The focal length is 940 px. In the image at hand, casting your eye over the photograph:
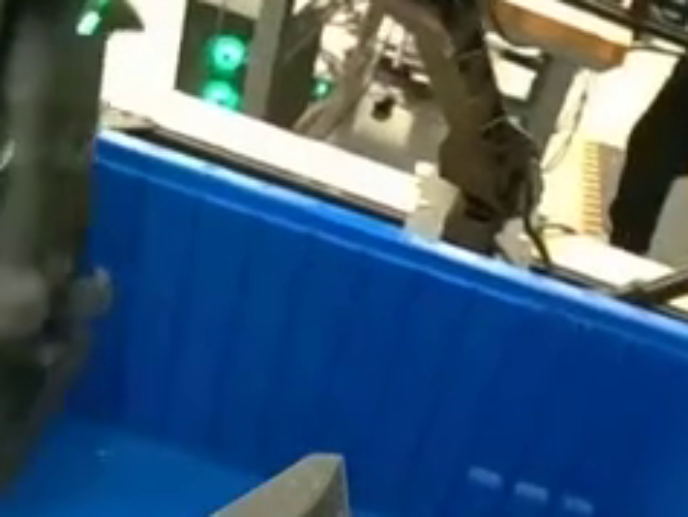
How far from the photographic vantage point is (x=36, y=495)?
21.56 inches

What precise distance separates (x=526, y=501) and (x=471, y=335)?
0.391 ft

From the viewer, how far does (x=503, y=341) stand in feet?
1.653

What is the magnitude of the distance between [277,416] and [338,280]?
0.331 feet

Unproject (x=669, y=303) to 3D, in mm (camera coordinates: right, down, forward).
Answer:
(296, 40, 824)

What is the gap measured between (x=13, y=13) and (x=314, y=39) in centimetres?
191.8

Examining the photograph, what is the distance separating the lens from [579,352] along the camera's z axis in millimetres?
497

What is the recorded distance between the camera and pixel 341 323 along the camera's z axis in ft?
1.709

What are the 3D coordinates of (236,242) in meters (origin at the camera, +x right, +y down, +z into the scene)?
(-0.054, -0.007, 0.512)

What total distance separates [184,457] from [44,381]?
0.521 feet

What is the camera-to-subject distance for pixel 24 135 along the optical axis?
372 millimetres

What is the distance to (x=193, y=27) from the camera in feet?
7.392

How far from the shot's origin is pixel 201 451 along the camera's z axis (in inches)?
22.96

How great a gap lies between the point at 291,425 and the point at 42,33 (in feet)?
0.910

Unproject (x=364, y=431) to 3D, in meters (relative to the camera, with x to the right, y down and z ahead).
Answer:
(0.013, 0.101, 0.551)

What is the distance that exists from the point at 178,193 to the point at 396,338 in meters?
0.135

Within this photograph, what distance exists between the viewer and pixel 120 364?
56.6 cm

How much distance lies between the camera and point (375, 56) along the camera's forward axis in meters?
2.570
